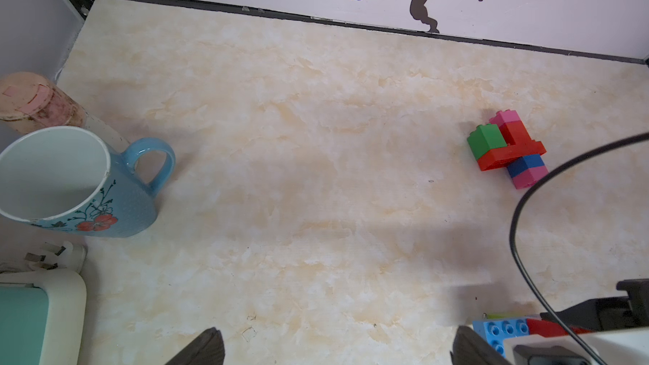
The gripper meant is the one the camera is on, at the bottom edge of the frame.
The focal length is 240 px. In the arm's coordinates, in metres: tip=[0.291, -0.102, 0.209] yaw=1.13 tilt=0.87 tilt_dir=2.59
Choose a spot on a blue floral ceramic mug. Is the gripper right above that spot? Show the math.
Blue floral ceramic mug: at (63, 184)
Going straight down, the gripper lands at: (312, 324)
Gap right in the image ~ -0.246 m
Gap up in the image ~ 0.117 m
Image right, in the arm's axes = (cos(yaw), sin(yaw)) = (cos(1.13), sin(1.13)) = (0.427, 0.904)
Image up, in the arm's axes = (-sin(yaw), cos(yaw)) = (-0.904, 0.427)
Move = gap right * image right + gap up * image up = -0.246 * (0.427, 0.904) + 0.117 * (-0.904, 0.427) = (-0.211, -0.172) m
New position = tip + move = (0.291, -0.102) + (-0.211, -0.172) = (0.080, -0.274) m
Length of the move = sqrt((-0.211)**2 + (-0.172)**2) = 0.272 m
Lined up (within 0.02 m)? 0.272 >= 0.02, so no
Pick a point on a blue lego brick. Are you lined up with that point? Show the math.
Blue lego brick: at (530, 161)
Going straight down, the gripper lands at: (312, 324)
Gap right in the image ~ 0.314 m
Gap up in the image ~ 0.204 m
Image right, in the arm's axes = (cos(yaw), sin(yaw)) = (cos(1.13), sin(1.13)) = (0.427, 0.904)
Image up, in the arm's axes = (-sin(yaw), cos(yaw)) = (-0.904, 0.427)
Move = gap right * image right + gap up * image up = 0.314 * (0.427, 0.904) + 0.204 * (-0.904, 0.427) = (-0.050, 0.371) m
New position = tip + move = (0.291, -0.102) + (-0.050, 0.371) = (0.241, 0.269) m
Length of the move = sqrt((-0.050)**2 + 0.371**2) = 0.374 m
Lined up (within 0.02 m)? 0.374 >= 0.02, so no
